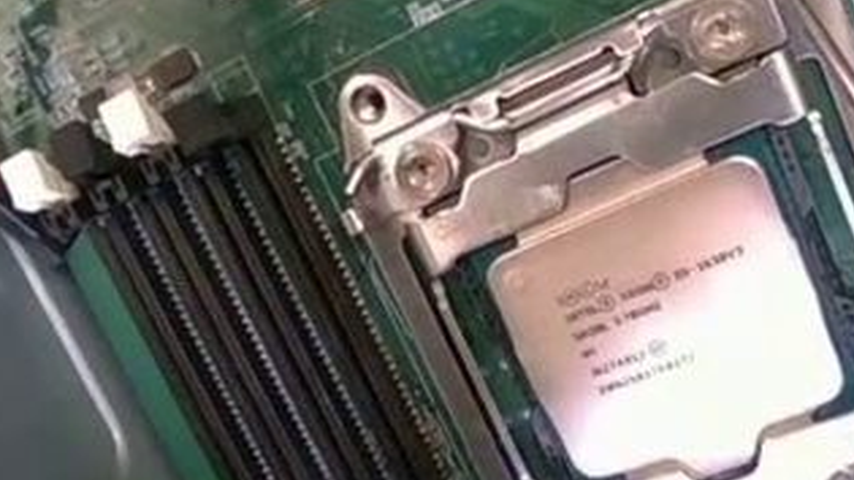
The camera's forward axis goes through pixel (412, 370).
Q: Assuming the axes x forward, y left, z up, what is the location of the processor socket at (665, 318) in inches relative to the camera?
A: (6.1, -1.4, 0.3)
